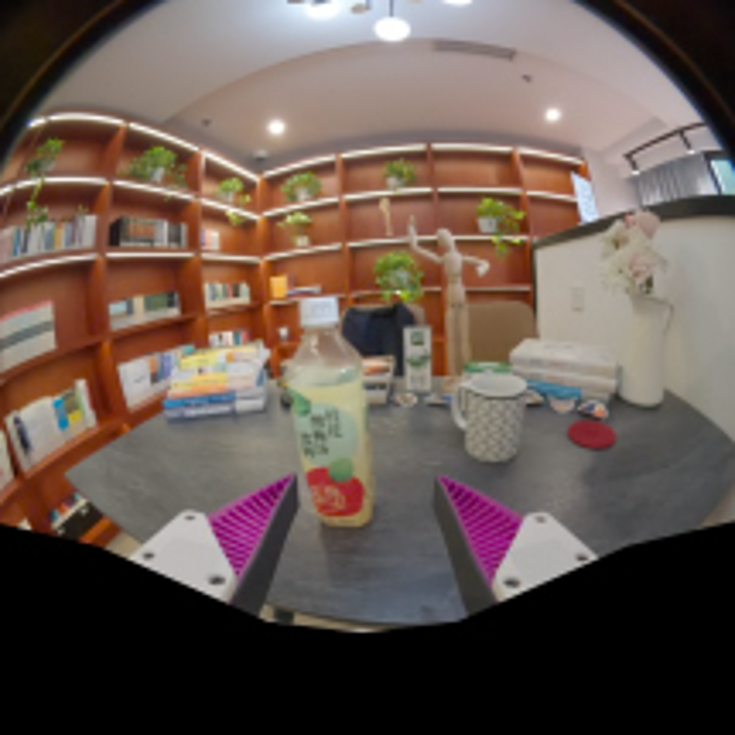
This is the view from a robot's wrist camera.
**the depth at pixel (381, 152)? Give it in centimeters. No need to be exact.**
Around 208 centimeters

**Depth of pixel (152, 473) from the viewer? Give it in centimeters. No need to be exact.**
Around 34 centimeters

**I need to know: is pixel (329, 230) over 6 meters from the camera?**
No

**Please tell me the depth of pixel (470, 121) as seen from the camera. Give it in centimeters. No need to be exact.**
Around 170 centimeters

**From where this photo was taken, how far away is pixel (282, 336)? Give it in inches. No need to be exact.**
Around 116 inches

